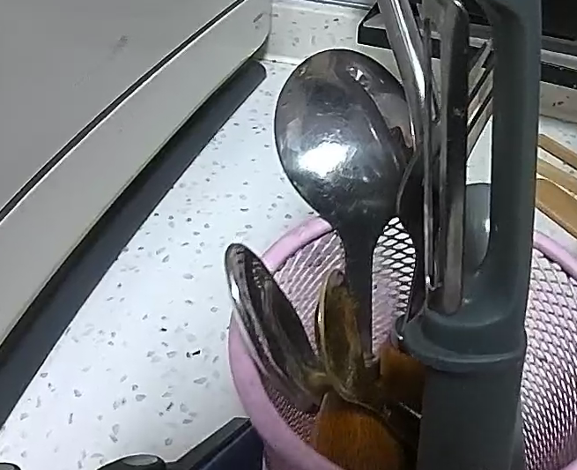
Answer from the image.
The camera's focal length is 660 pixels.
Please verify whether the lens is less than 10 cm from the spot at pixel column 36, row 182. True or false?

false

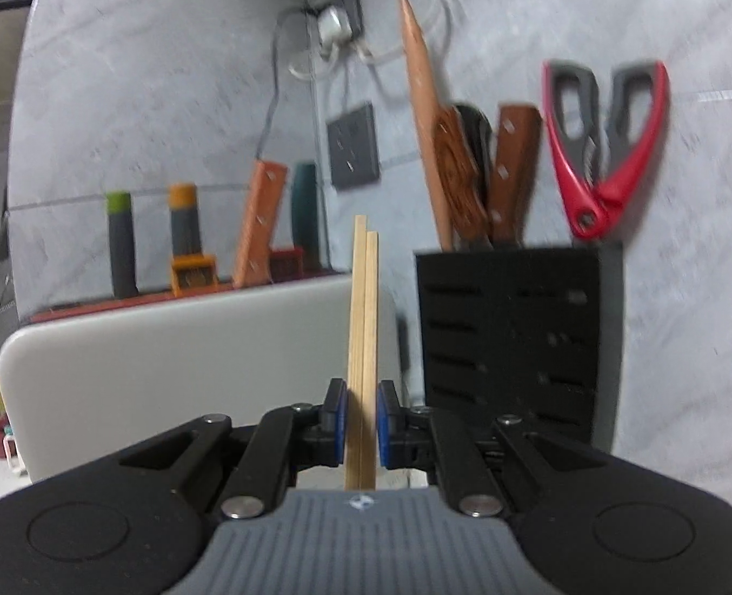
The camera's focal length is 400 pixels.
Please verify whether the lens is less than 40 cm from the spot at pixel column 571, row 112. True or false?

true

